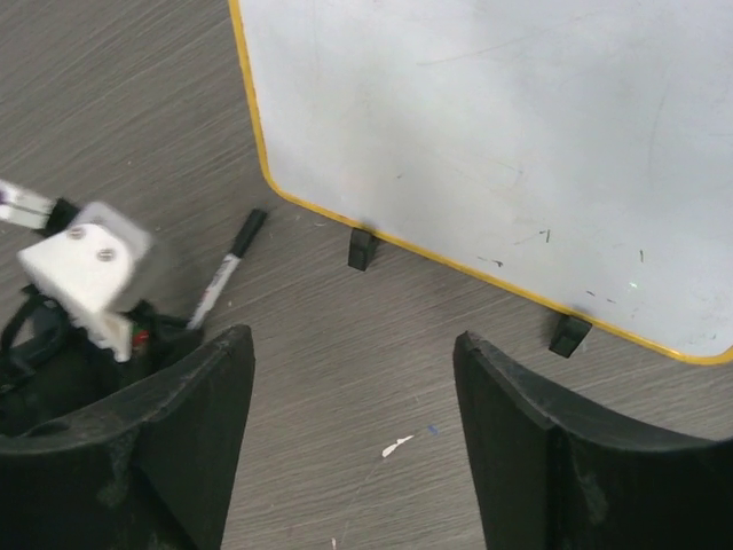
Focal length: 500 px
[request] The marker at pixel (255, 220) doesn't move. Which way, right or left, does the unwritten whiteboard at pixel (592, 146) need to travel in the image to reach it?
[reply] Left
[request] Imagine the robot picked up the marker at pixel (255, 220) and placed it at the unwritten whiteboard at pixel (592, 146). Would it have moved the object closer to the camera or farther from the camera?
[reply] Closer
